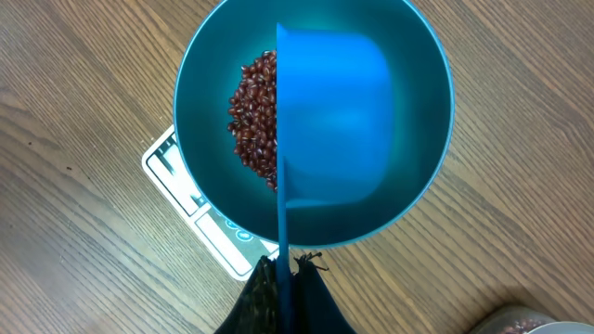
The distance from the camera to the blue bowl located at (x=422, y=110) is 20 centimeters.
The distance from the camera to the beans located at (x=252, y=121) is 23 centimeters.
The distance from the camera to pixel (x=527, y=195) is 27 centimeters.
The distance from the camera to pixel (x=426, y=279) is 28 centimeters.
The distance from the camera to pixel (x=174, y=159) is 28 centimeters.
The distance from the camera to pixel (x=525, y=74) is 26 centimeters.
